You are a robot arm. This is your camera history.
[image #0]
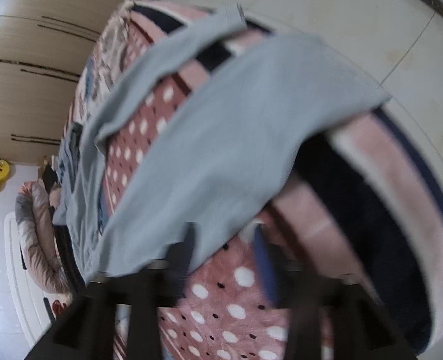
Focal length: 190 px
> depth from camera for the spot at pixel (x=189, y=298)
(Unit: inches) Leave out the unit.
7.2
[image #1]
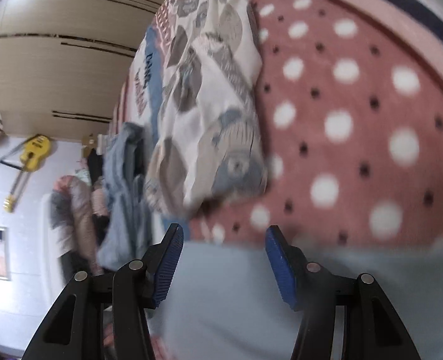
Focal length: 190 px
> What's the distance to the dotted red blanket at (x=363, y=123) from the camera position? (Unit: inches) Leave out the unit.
3.7
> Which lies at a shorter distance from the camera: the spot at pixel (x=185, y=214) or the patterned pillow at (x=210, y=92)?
patterned pillow at (x=210, y=92)
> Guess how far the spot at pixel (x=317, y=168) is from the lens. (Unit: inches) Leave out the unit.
4.7
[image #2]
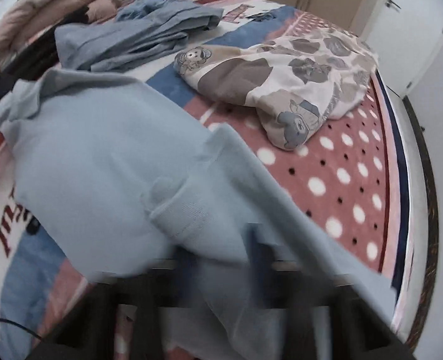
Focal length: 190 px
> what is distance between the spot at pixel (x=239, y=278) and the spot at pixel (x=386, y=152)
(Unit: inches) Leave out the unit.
11.1
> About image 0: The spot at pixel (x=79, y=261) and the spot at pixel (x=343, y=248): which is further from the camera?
spot at pixel (x=79, y=261)
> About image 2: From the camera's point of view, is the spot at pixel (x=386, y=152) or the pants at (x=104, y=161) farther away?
spot at pixel (x=386, y=152)
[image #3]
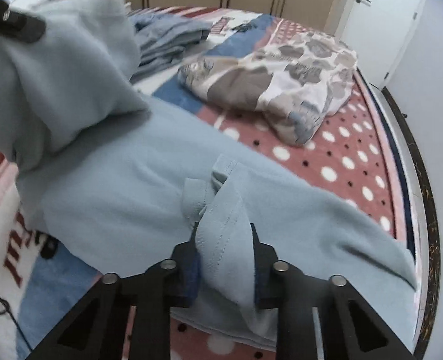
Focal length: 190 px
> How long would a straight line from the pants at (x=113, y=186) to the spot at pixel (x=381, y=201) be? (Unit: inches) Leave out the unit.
11.4
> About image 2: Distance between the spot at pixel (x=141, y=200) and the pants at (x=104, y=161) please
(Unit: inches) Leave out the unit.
2.3
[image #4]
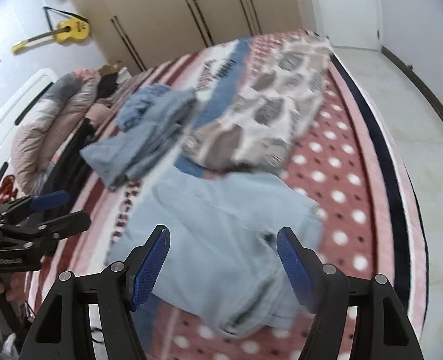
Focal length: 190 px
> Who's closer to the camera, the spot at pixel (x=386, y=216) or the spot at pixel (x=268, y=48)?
spot at pixel (x=386, y=216)
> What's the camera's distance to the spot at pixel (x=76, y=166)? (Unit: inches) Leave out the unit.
20.5
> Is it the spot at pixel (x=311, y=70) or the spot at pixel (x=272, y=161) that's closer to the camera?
spot at pixel (x=272, y=161)
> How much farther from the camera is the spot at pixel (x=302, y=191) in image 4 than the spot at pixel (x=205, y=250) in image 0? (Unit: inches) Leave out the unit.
3.7
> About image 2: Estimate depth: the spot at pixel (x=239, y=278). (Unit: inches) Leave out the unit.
4.5
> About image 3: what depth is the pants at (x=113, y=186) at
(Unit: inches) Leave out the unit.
5.6
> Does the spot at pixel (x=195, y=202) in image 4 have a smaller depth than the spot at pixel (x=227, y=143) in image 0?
nope
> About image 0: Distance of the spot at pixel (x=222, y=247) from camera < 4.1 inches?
nope
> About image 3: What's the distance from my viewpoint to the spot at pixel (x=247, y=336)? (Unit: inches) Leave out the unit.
3.7
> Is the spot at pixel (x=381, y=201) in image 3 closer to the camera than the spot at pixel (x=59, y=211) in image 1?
yep
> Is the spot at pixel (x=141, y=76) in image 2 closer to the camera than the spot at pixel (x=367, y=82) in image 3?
yep
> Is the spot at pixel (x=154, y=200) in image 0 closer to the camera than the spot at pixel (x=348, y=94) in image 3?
yep
